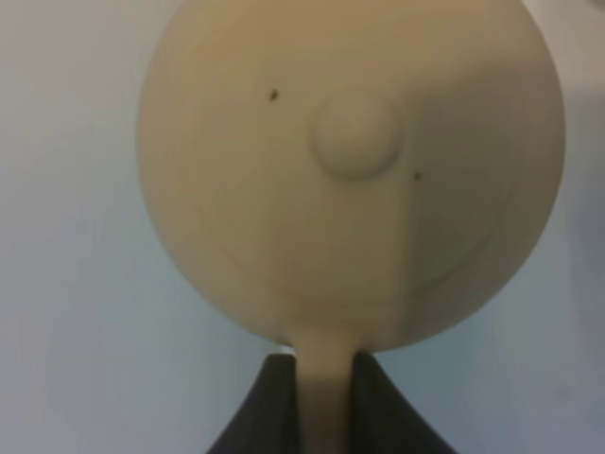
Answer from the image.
Roughly how far is the spot at pixel (x=597, y=133) from the spot at pixel (x=567, y=62) in the actual scene, in mm? Answer: Around 23 millimetres
Give the depth of the spot at pixel (x=569, y=189) relative to the camera. Measure in mm. Answer: Around 178 millimetres
What's the spatial distance between the spot at pixel (x=544, y=270) and the spot at pixel (x=569, y=189), in mm? Answer: Around 27 millimetres
